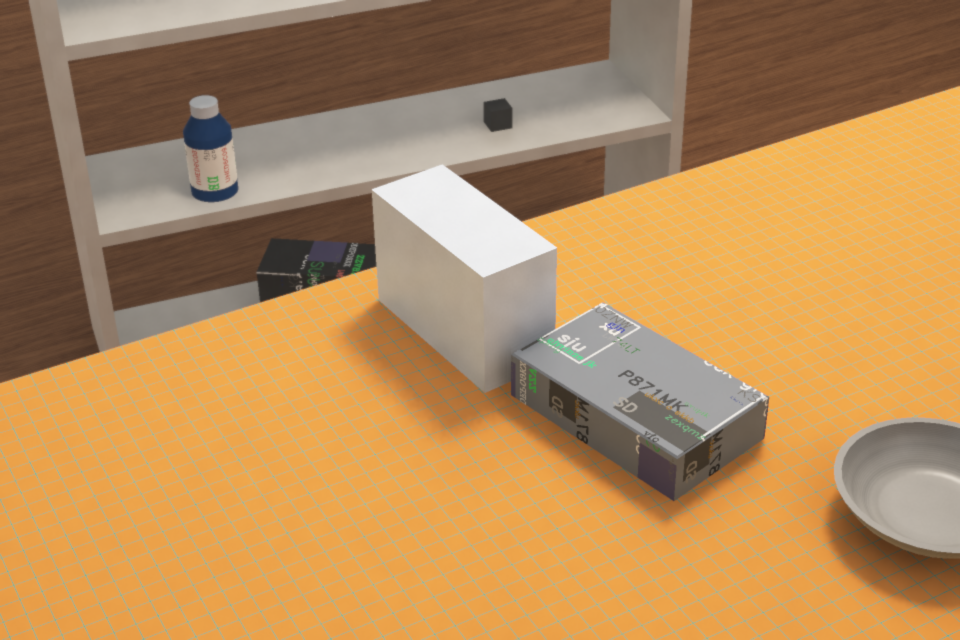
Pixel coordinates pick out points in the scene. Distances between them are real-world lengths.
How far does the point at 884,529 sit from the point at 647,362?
12.7 centimetres

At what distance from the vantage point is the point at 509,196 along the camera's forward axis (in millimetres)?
2196

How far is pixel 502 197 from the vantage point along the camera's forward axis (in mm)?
2194

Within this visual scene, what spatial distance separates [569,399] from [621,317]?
0.06m

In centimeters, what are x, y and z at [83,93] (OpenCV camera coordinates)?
(-63.1, -36.1, 247.3)

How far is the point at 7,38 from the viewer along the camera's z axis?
8.672 feet

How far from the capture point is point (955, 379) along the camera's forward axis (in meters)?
0.69

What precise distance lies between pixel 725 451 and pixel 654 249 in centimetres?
16.7

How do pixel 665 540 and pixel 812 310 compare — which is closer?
pixel 665 540

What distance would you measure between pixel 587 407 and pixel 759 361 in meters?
0.10

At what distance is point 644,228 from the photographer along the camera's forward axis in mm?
790

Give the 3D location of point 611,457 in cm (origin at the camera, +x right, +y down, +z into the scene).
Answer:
(5.4, 5.7, 64.1)

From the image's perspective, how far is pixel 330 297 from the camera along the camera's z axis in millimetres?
743

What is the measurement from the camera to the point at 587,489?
0.63 metres

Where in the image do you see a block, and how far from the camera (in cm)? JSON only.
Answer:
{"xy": [463, 272], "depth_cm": 65.9}

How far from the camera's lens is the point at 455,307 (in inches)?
26.63

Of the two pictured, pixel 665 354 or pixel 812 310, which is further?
pixel 812 310
